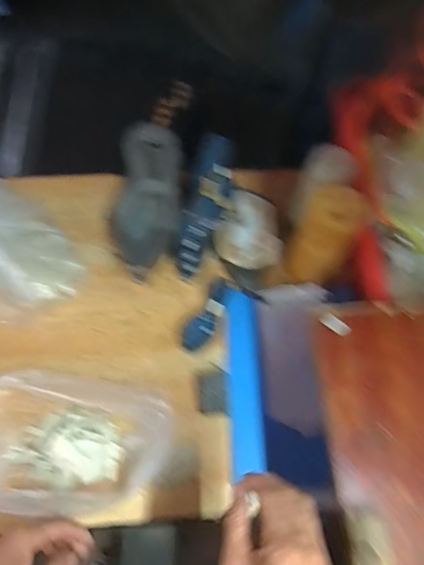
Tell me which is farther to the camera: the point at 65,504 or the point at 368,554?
the point at 65,504

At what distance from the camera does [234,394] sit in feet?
2.232

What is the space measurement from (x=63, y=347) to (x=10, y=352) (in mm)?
87

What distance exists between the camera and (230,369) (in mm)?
695

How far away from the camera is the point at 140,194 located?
71.5 cm

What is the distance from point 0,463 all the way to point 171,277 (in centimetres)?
37.7

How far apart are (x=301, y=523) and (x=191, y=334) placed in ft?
1.247

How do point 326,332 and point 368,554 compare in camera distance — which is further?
point 326,332

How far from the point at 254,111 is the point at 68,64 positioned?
76.3 cm

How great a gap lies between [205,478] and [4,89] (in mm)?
1707

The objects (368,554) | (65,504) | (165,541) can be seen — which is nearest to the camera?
(368,554)

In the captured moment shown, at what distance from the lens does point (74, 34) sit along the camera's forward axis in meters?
1.693

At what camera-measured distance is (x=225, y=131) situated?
171.1cm

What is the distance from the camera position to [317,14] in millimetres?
1289

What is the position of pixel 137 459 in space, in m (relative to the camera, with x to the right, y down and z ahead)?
(-0.108, 0.256, 0.617)

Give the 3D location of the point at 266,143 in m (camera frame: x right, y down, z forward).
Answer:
(0.214, -0.551, 1.684)

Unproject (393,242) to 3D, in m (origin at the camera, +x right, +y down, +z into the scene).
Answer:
(0.306, -0.067, 0.718)

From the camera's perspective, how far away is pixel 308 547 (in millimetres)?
339

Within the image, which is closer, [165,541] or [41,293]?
[41,293]

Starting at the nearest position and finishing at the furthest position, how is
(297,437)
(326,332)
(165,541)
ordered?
(326,332) → (297,437) → (165,541)

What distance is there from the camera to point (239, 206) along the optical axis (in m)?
0.749

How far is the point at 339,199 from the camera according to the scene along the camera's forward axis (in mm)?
577

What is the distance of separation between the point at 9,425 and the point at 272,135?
139.0 centimetres
